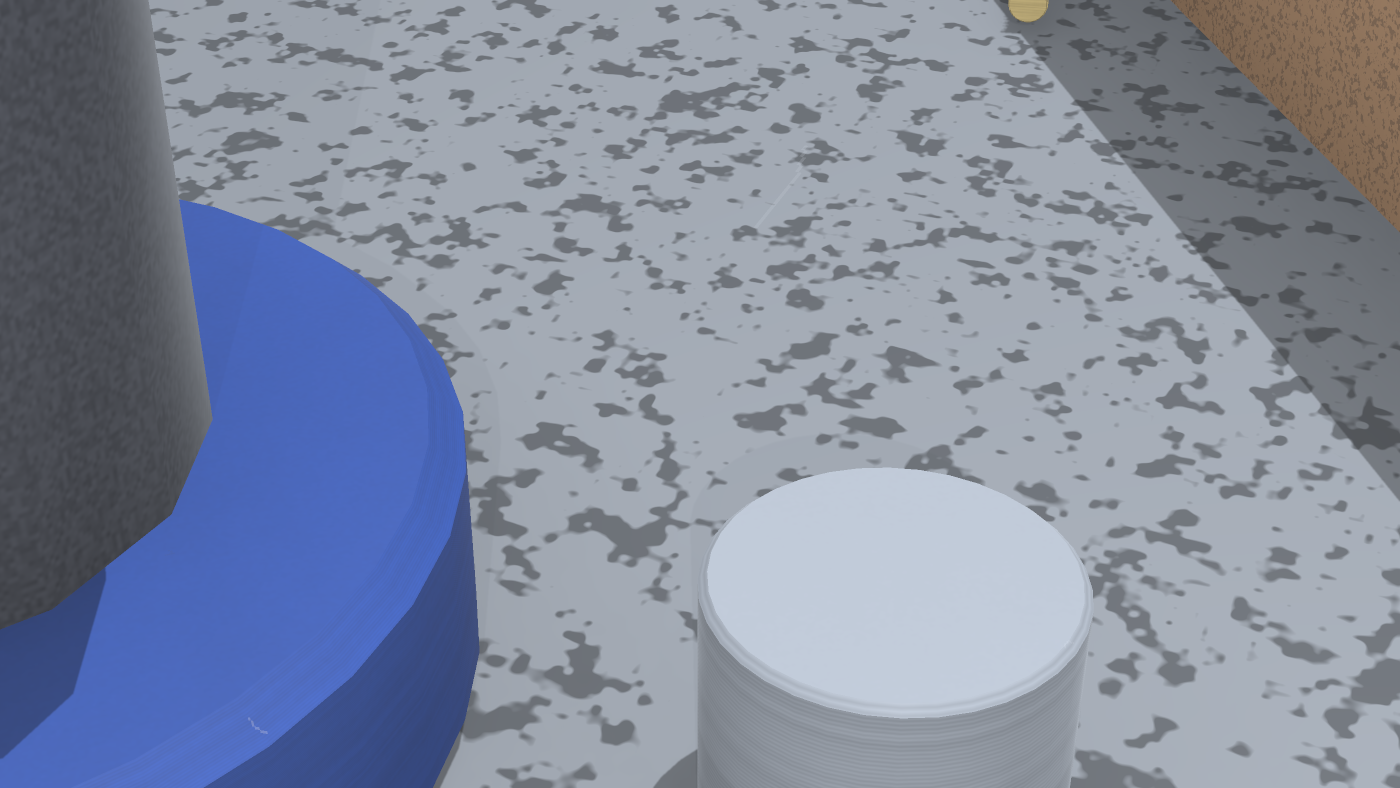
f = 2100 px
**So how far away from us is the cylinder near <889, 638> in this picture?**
210 mm

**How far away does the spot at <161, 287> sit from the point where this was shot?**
222 mm

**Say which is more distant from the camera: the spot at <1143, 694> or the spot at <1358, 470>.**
the spot at <1358, 470>

